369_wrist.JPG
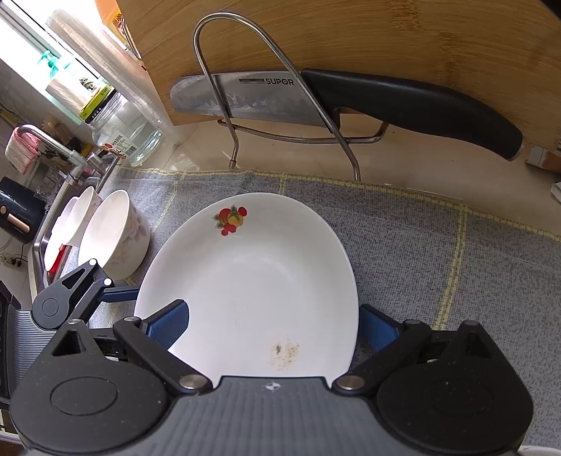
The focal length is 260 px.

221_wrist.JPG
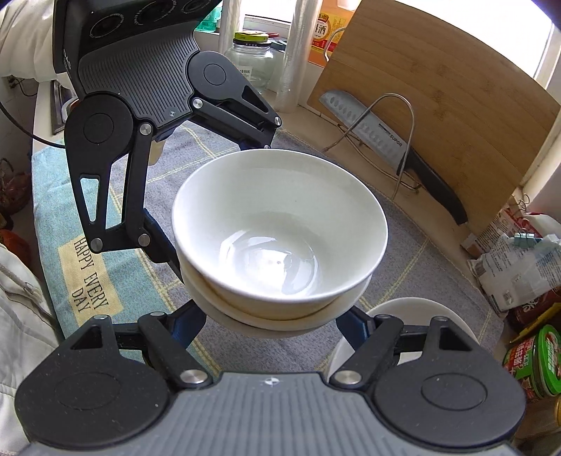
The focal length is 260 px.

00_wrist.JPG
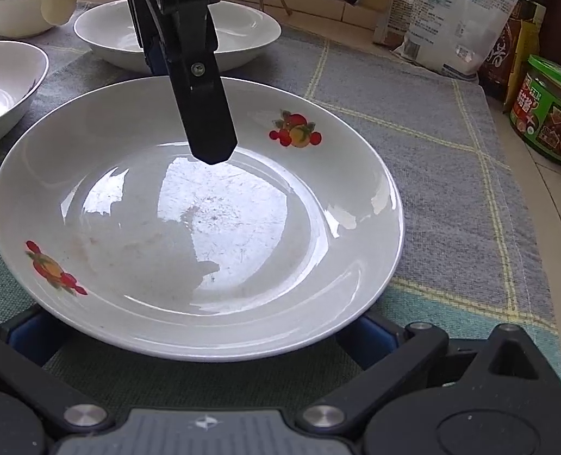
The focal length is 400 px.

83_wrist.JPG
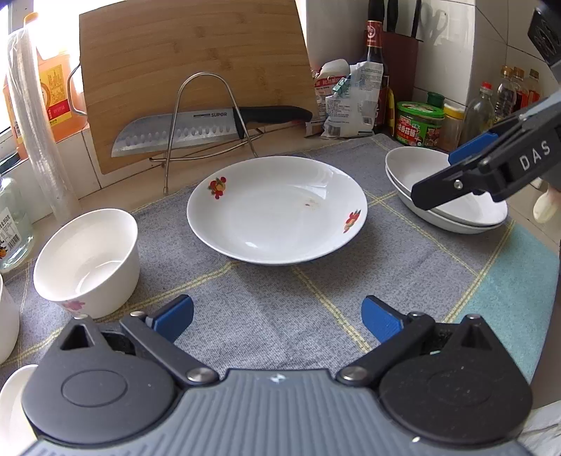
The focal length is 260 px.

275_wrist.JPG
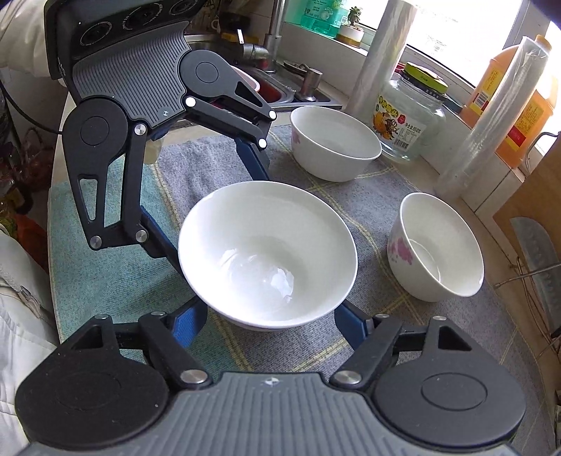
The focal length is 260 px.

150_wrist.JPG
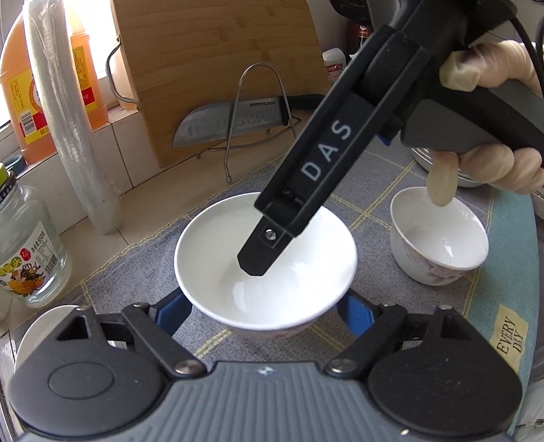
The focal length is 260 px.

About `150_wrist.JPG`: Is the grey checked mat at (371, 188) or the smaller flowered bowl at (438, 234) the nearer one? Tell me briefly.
The smaller flowered bowl is closer to the camera.

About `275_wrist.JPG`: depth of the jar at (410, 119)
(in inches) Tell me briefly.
I'd estimate 11.8 in.

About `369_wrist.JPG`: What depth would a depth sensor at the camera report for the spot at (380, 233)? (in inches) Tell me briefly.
Maybe 6.7 in.

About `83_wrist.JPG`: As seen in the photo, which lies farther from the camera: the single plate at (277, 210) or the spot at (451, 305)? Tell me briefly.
The single plate at (277, 210) is the farther one.

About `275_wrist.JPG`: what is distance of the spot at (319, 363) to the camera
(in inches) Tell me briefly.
Depth: 6.7 in.

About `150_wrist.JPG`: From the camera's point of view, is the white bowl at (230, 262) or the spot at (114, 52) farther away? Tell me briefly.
The spot at (114, 52), it's more distant.

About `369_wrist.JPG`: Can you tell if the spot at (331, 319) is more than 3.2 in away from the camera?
yes

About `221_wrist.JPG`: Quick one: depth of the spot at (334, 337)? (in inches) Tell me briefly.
Roughly 9.0 in.

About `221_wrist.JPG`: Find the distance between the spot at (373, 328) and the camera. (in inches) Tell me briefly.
3.8 in, roughly.

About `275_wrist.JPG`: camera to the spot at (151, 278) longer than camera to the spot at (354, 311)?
yes

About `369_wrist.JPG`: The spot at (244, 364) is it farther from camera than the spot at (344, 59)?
yes

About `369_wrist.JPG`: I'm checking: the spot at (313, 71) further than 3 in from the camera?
yes

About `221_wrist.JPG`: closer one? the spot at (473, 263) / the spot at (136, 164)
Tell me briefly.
The spot at (136, 164), by the look of it.

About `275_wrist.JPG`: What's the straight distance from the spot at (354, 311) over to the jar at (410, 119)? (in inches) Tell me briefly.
~12.4 in

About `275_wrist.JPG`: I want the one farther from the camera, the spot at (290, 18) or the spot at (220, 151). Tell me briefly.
Farther: the spot at (290, 18)

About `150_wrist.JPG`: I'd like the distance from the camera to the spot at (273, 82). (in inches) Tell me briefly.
I'd say 14.0 in.

